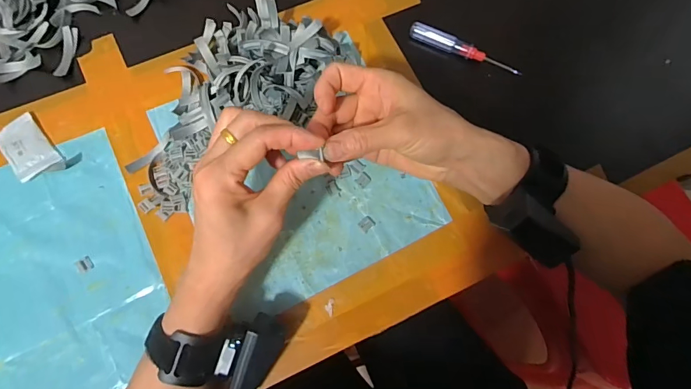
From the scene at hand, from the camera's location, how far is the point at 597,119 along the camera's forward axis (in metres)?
0.492

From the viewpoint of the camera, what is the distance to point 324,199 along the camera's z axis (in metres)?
0.391

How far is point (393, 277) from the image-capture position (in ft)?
1.215

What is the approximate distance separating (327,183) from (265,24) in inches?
6.78

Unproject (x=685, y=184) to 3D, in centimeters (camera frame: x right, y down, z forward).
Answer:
(97.7, -2.9, 117.9)

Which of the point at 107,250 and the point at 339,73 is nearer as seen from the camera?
the point at 339,73

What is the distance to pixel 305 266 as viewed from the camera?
0.374 metres

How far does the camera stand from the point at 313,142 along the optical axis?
0.918 ft

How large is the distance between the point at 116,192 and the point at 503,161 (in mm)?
348

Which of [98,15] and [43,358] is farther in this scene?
[98,15]

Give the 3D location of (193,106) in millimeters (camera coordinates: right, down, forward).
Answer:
(-152, -88, 411)

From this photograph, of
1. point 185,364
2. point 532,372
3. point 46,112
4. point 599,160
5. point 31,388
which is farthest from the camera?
point 532,372

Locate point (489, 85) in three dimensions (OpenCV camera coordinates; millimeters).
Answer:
(154, -117, 439)

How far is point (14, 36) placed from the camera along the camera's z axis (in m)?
0.428

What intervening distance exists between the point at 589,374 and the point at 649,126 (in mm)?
415

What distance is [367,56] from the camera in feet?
1.413

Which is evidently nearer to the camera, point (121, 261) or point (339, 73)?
point (339, 73)

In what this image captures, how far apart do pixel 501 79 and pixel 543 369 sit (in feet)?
1.899

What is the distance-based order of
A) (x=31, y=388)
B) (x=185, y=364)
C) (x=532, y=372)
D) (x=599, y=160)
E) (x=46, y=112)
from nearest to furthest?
(x=185, y=364) < (x=31, y=388) < (x=46, y=112) < (x=599, y=160) < (x=532, y=372)

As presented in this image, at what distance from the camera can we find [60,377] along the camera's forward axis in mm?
345

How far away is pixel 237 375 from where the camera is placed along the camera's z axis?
31.2 centimetres

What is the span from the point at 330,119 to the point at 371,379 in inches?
17.33

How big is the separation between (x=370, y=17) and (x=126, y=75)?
26.2cm
